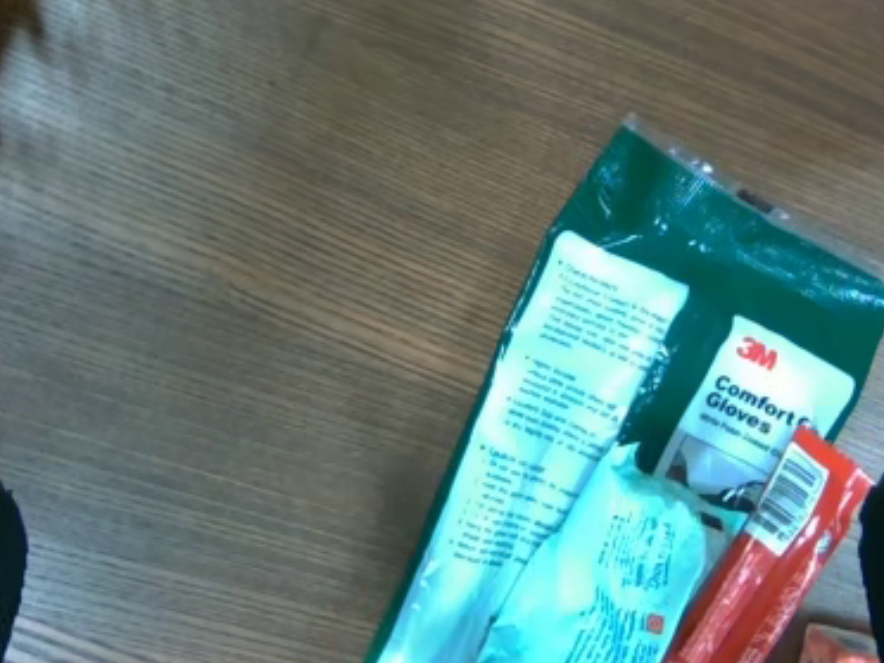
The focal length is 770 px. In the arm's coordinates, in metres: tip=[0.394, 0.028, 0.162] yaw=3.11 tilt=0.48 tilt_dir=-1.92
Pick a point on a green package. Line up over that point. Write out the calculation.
Green package: pixel (699, 324)
Spot straight below the gripper: (375, 342)
Gap right in the picture ≈ 0.113 m
Gap up in the picture ≈ 0.008 m
Picture right, in the arm's axes = (cos(yaw), sin(yaw)) = (cos(3.11), sin(3.11)) = (-1.000, 0.032)
Picture up, in the arm's axes = (-sin(yaw), cos(yaw)) = (-0.032, -1.000)
Move = gap right × picture right + gap up × picture up = 0.113 × (-1.000, 0.032) + 0.008 × (-0.032, -1.000) = (-0.113, -0.004) m
Target = tip + move = (0.394, 0.028) + (-0.113, -0.004) = (0.281, 0.024) m
Length of the move = √((-0.113)² + (-0.004)²) = 0.113 m
Lined up already (within 0.02 m)? 0.113 ≥ 0.02, so no
